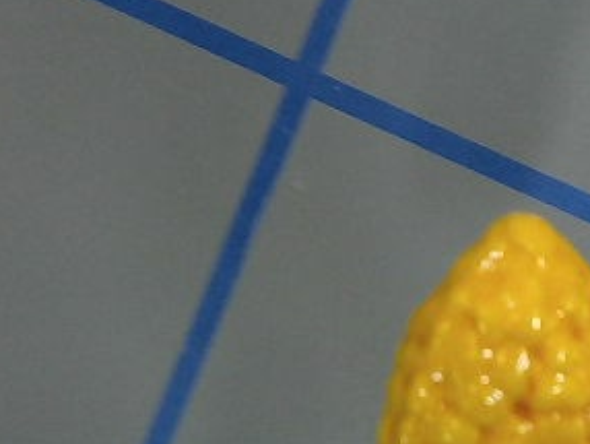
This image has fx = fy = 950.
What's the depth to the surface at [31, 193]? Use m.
Roughly 0.373 metres from the viewpoint.
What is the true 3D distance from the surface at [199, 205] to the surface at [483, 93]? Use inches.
The distance is about 4.5 inches.
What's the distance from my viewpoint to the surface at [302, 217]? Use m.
0.358 metres or so.
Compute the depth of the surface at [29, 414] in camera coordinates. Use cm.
It's about 38.8 centimetres away.
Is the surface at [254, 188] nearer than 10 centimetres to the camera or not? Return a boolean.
False
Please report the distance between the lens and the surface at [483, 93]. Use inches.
About 13.4 inches.
